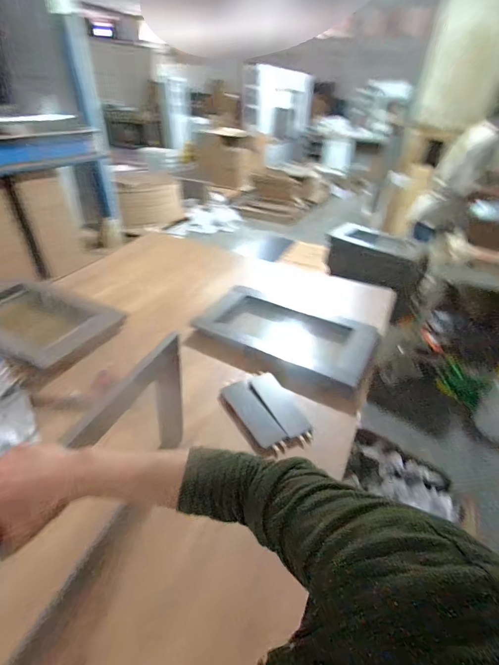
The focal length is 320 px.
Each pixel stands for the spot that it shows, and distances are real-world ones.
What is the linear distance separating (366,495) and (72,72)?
9.595ft

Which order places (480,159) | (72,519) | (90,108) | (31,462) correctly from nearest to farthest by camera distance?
(31,462)
(72,519)
(480,159)
(90,108)

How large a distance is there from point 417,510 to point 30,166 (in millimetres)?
2721

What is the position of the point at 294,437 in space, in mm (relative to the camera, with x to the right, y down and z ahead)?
(101, 236, 712)

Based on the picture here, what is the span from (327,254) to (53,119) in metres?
1.987

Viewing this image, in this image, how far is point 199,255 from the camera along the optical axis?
174.1cm

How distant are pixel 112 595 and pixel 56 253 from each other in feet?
7.927

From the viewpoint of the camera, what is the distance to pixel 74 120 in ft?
7.079

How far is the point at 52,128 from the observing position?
2.094 m

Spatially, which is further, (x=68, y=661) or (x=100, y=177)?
(x=100, y=177)

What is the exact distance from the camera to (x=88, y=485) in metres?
0.333

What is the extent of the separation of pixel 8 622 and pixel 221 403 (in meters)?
0.499

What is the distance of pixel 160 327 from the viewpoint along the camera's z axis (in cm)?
101.1

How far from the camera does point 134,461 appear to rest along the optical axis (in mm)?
363

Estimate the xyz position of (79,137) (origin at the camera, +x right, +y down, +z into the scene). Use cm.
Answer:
(-118.4, -136.4, 220.9)

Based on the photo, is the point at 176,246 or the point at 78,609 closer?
the point at 78,609

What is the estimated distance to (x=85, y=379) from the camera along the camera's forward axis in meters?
0.882

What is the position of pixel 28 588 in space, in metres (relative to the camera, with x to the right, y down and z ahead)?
(-0.353, 0.410, 0.506)

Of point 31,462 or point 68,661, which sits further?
point 68,661

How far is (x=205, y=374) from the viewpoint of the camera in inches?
32.82

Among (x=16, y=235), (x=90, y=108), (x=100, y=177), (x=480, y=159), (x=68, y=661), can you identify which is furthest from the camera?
(x=100, y=177)

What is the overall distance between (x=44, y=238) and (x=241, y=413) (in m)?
2.207

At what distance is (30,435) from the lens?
705 millimetres
